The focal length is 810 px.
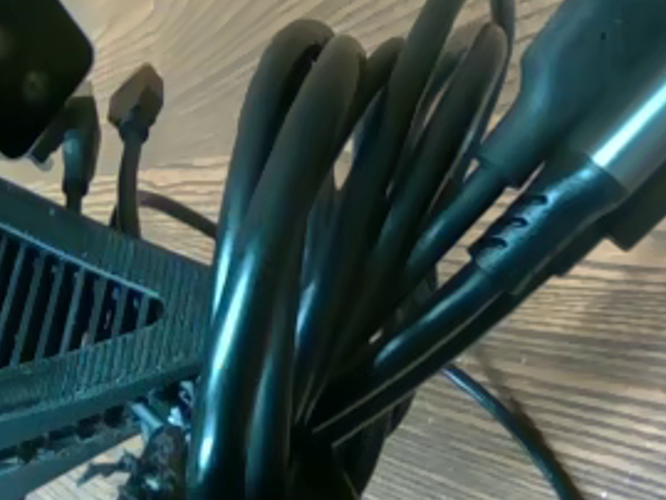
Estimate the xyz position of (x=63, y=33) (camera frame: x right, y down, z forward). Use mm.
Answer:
(-74, -59, 211)

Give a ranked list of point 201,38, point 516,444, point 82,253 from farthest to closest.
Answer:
1. point 201,38
2. point 516,444
3. point 82,253

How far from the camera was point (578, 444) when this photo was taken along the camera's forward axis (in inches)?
9.99

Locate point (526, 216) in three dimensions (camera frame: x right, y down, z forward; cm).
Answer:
(2.2, -0.4, 9.3)

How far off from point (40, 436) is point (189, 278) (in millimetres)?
43

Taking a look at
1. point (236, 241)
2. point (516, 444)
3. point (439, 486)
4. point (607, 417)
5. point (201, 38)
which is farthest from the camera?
point (201, 38)

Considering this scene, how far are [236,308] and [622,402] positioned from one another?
19.2 cm

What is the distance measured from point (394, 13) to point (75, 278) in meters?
0.222

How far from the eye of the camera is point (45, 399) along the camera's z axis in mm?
145

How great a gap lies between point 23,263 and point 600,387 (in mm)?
172

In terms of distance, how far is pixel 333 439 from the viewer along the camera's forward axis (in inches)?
3.79

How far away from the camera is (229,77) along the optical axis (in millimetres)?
446

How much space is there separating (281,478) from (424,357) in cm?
2.7

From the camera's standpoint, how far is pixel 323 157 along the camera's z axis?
0.085m

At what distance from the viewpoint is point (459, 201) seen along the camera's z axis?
99 millimetres

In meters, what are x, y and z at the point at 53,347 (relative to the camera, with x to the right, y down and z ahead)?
(-0.054, 0.019, 0.154)

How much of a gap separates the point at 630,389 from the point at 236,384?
19.1 centimetres

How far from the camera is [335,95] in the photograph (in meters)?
0.089

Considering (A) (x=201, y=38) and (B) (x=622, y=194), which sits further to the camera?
(A) (x=201, y=38)

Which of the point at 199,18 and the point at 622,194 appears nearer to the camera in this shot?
the point at 622,194

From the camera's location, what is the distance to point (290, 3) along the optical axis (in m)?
0.405

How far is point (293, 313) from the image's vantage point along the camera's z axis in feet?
0.270

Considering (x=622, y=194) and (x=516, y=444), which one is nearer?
(x=622, y=194)
